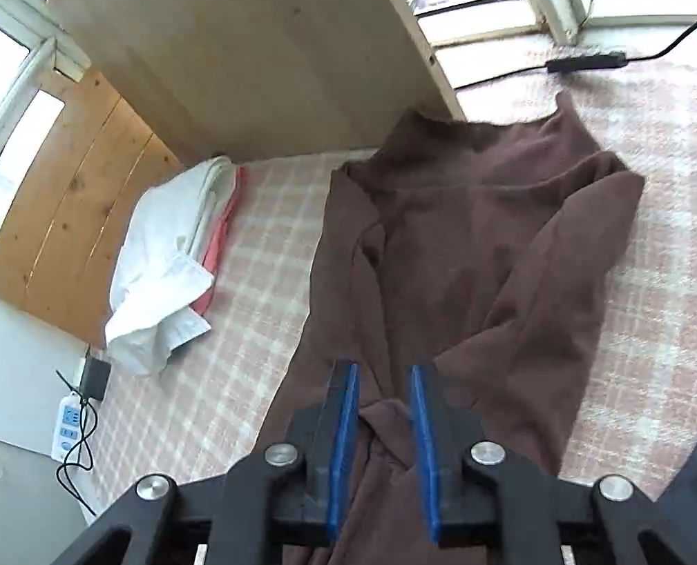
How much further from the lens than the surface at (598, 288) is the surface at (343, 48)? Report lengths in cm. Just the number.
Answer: 9.7
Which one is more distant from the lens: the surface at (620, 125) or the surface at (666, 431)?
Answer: surface at (620, 125)
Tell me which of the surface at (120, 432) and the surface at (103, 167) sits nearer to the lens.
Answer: surface at (120, 432)
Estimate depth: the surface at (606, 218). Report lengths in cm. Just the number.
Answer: 19.8
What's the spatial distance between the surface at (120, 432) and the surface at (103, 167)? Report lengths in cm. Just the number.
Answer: 42.9
